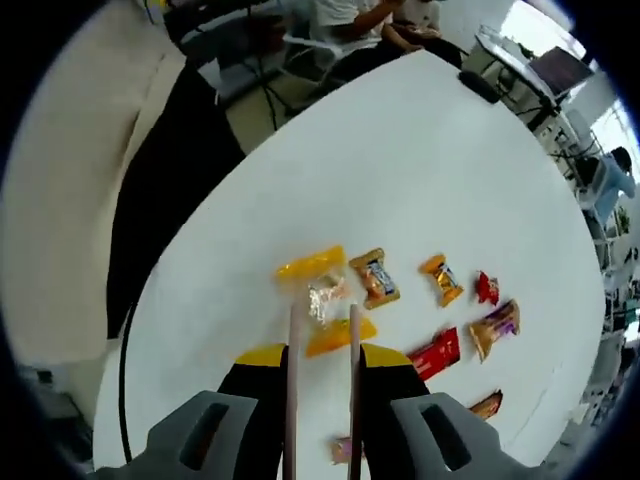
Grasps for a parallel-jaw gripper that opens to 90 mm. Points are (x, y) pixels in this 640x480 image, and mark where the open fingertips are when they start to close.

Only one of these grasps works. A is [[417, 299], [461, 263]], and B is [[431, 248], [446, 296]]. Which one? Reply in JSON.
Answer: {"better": "A", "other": "finger_hits_object"}

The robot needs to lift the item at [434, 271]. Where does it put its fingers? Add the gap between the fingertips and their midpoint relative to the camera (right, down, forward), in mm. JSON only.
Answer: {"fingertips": [[425, 293], [455, 267]], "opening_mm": 42, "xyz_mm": [103, 28, 164]}

